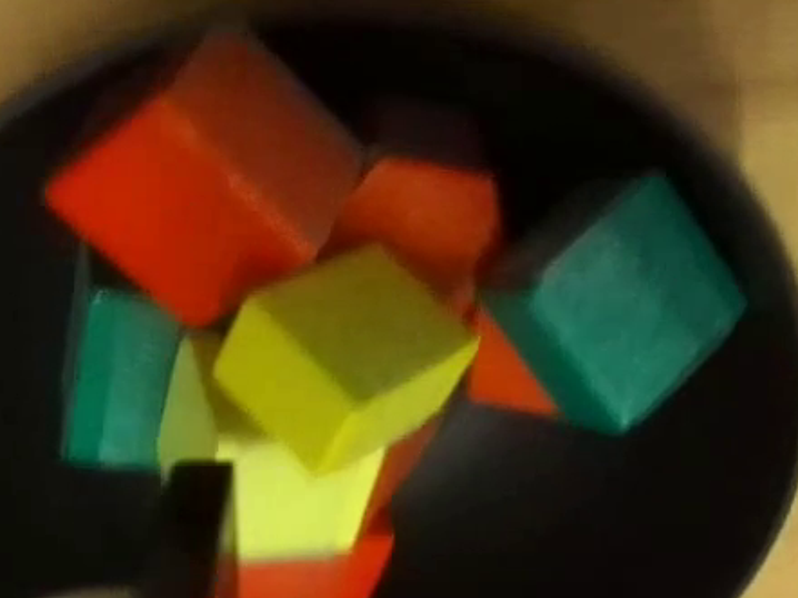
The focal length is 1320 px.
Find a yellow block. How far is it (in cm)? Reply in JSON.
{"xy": [347, 355], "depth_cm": 22.1}
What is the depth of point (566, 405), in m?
0.250
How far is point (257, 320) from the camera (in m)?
0.218
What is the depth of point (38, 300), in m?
0.259
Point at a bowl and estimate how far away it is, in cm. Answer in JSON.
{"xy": [598, 568], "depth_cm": 28.1}
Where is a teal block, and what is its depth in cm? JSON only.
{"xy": [625, 304], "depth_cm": 23.5}
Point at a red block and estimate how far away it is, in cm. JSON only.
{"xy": [208, 181], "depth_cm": 21.5}
